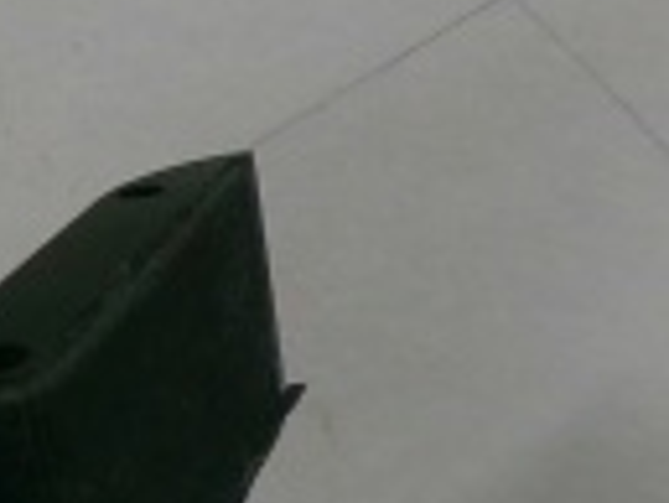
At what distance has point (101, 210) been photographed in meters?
0.097

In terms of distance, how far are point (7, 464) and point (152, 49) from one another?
0.115 m

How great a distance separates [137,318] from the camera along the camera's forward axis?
8.4 centimetres

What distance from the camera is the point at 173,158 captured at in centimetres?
17.0

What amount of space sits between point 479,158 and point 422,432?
4.2cm

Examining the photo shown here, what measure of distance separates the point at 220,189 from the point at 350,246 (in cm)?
6.0

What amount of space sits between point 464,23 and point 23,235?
0.227ft

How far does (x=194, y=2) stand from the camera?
0.604 ft

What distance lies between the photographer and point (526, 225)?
0.153 metres

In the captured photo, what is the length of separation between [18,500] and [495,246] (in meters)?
0.089

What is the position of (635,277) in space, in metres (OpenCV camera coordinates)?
(0.040, 0.003, 0.146)

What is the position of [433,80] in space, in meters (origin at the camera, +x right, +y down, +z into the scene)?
(0.015, -0.025, 0.168)

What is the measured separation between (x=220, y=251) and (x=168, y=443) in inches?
0.69

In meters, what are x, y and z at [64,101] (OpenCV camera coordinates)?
(-0.037, -0.021, 0.179)

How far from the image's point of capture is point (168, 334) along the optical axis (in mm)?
88

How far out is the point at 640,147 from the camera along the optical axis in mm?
156

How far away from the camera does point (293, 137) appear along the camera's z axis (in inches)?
6.61

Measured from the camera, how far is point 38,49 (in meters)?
0.185
